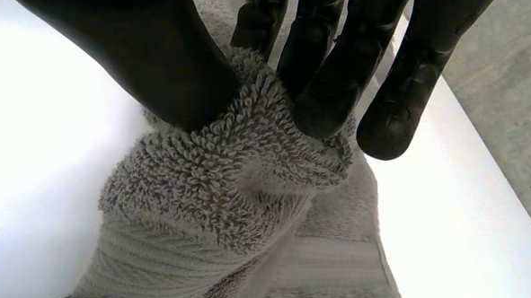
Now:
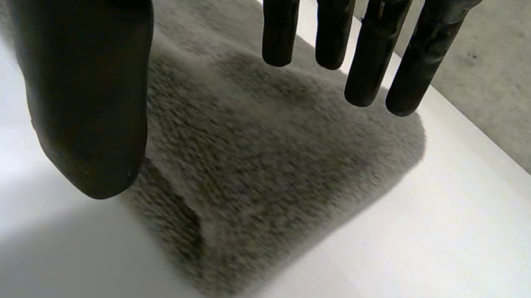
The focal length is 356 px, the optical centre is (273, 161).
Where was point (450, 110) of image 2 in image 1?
[522, 222]
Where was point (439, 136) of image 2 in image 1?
[492, 251]
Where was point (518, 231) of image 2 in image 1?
out of view
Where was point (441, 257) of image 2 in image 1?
out of view
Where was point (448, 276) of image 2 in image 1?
out of view
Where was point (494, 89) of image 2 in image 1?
out of view
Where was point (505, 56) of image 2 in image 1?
out of view
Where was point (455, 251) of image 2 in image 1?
out of view
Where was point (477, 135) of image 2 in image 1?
out of view
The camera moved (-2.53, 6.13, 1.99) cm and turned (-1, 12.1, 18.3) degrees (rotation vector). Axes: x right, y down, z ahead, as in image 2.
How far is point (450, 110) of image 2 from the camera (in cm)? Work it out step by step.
Match in image 1: (522, 222)
Lens distortion: small
Corrected for the turn = (522, 222) rotated by (1, -12.1, -18.3) degrees = (429, 148)
Disparity in y = 148 − 110 = 38 px
Pixels from centre = 148 − 161 = -13 px
Depth = (focal length × move down − pixels from centre × move ahead) / disparity = (356 × 6.13 − (-13) × 1.99) / 38 = (2182.28 − (-25.87)) / 38 = 2208.15 / 38 = 58.1 cm
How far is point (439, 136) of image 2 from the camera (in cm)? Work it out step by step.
Match in image 1: (492, 251)
Lens distortion: small
Corrected for the turn = (492, 251) rotated by (1, -12.1, -18.3) degrees = (413, 181)
Disparity in y = 181 − 136 = 45 px
Pixels from centre = 181 − 161 = 20 px
Depth = (focal length × move down − pixels from centre × move ahead) / disparity = (356 × 6.13 − 20 × 1.99) / 45 = (2182.28 − 39.8) / 45 = 2142.48 / 45 = 47.6 cm
